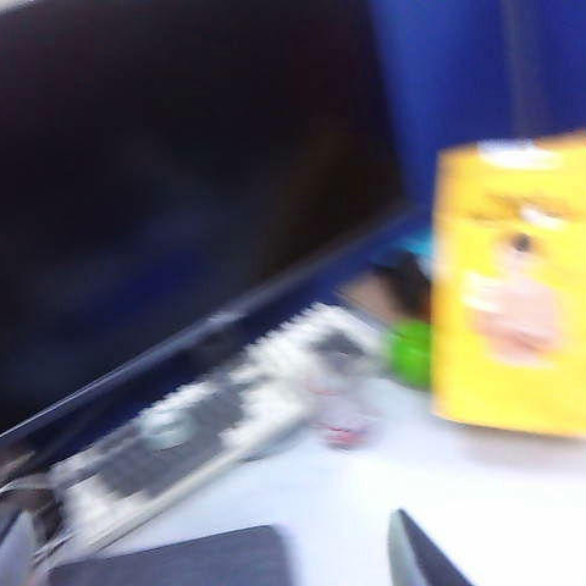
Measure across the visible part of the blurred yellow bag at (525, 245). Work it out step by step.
Physical size ≈ 29.0 cm
Endpoints: (520, 431), (529, 141)
Size in the image = sqrt((529 - 520)^2 + (431 - 141)^2) = 290 px
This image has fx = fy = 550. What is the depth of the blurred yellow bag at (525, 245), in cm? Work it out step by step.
Depth = focal length * physical size / size in the image = 550 * 29.0 / 290 = 55.0 cm
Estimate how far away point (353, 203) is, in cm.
68.1
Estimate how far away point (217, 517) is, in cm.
62.9
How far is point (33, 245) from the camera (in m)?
0.520
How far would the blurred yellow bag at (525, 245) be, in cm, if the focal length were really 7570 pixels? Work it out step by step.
Depth = focal length * physical size / size in the image = 7570 * 29.0 / 290 = 757.0 cm
